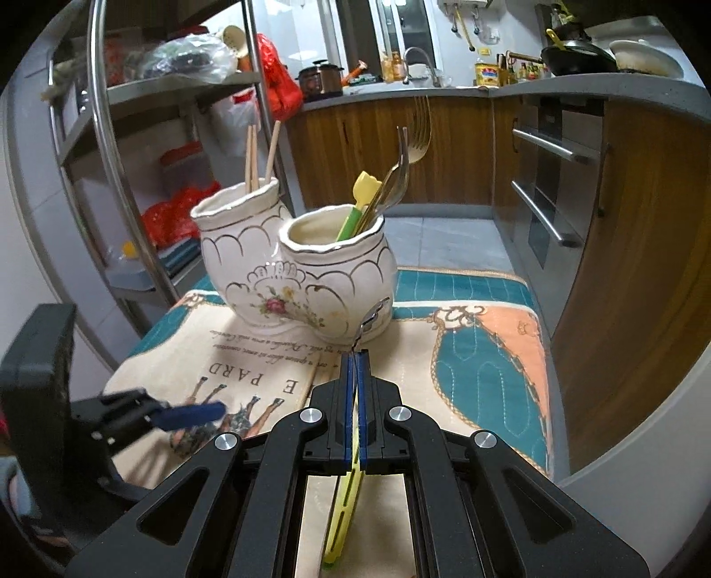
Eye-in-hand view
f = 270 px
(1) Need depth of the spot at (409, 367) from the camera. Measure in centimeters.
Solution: ~20.8cm
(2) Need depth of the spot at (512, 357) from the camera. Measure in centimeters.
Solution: ~19.1cm
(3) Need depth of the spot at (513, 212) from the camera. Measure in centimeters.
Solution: ~102.4cm
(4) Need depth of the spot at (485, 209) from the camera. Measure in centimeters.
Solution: ~146.0cm
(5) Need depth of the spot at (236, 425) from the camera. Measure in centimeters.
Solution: ~18.1cm
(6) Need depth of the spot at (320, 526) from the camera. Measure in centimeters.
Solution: ~11.8cm
